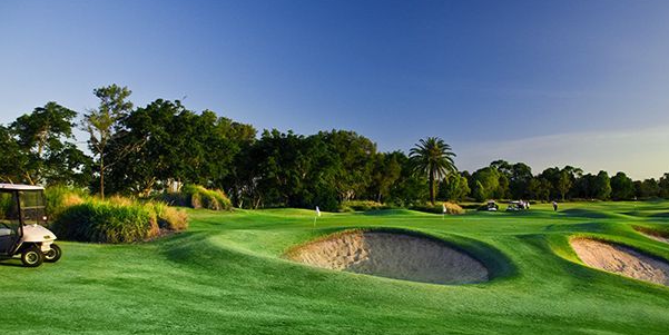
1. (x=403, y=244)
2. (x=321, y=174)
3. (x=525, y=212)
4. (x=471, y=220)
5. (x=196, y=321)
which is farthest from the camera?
(x=321, y=174)

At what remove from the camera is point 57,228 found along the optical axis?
20838 mm

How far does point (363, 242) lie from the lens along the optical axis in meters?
21.9

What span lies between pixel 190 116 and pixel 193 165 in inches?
236

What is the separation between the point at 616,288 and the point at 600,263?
223 inches

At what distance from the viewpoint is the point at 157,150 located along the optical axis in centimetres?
5550

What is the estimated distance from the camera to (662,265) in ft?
65.4

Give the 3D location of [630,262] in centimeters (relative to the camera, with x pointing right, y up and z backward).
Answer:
(1352, -433, -2064)

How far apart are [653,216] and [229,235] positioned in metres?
45.4

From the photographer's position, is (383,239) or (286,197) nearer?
(383,239)

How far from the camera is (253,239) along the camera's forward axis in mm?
19566

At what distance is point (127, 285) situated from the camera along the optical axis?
37.2 ft

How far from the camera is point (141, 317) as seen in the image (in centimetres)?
843

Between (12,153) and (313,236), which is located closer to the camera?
(313,236)

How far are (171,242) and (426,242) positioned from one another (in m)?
10.9

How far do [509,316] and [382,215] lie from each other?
33.4m

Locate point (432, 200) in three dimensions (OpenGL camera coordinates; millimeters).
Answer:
(16741, -5725, -79087)

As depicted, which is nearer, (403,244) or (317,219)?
(403,244)

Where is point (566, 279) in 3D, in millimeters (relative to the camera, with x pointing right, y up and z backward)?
(8119, -3950, -15988)

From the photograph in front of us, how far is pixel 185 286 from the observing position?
11.9 meters

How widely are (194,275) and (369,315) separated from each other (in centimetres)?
569

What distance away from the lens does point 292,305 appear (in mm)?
10725

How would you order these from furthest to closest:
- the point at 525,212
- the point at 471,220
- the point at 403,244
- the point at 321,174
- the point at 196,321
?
the point at 321,174, the point at 525,212, the point at 471,220, the point at 403,244, the point at 196,321
